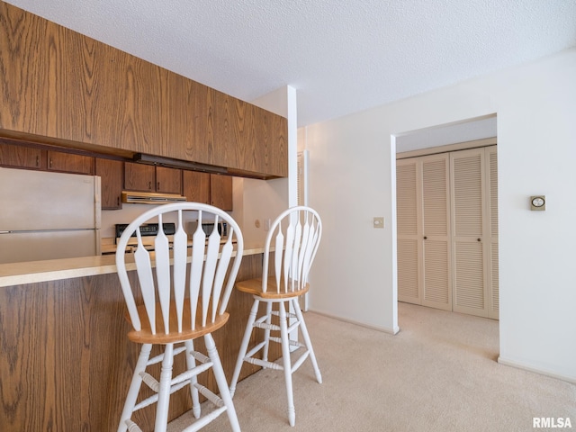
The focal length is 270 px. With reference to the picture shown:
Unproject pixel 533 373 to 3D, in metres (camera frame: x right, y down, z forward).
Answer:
(1.74, 1.11, 1.91)

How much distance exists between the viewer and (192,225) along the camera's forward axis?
395cm

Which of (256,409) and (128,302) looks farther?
(256,409)

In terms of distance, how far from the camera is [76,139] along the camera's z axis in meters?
1.22

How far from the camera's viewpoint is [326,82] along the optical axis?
7.36ft

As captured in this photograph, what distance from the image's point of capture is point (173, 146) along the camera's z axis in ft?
5.13

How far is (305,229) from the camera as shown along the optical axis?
161 centimetres

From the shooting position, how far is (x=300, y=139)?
11.2 ft

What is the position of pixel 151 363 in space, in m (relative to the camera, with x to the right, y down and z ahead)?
(-0.61, 0.66, 1.21)

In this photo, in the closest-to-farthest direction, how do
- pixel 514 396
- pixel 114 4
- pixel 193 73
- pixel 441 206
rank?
pixel 114 4
pixel 514 396
pixel 193 73
pixel 441 206

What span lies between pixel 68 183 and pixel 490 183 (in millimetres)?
4372

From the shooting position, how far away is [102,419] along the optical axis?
1260 millimetres

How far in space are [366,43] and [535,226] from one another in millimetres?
1745

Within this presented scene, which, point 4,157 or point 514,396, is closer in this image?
point 514,396

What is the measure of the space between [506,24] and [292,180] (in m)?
1.67

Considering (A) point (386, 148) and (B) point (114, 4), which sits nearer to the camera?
(B) point (114, 4)

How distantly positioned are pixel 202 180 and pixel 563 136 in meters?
3.71

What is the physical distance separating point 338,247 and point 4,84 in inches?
108

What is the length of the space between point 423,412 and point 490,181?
2.63m

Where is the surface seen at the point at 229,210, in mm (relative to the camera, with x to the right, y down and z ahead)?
(-906, -91, 4207)

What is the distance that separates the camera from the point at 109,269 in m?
1.17

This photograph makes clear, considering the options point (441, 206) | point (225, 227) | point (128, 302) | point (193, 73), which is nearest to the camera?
point (128, 302)

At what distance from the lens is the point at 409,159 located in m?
3.63
